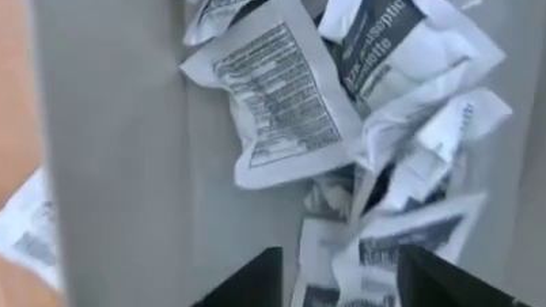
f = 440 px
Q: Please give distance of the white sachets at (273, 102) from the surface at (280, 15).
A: 2.8cm
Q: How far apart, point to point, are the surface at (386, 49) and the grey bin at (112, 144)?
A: 10.2cm
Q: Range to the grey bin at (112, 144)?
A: 16.4cm
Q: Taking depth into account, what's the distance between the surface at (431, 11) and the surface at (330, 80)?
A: 3.7cm
